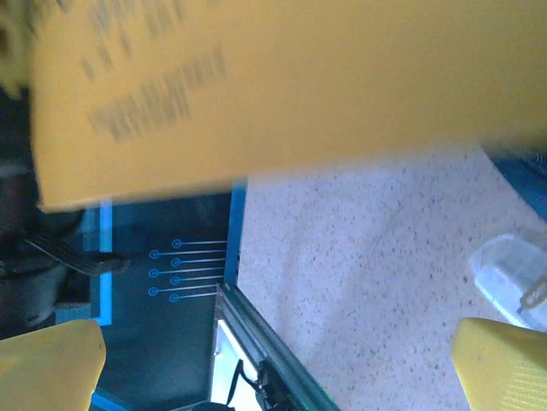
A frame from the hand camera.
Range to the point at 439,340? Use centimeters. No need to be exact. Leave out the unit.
26
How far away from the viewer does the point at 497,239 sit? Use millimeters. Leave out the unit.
227
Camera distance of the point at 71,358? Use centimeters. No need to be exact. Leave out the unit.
8
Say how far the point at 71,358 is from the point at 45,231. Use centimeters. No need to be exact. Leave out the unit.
9
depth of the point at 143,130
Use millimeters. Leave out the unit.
71
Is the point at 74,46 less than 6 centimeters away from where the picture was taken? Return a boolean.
False
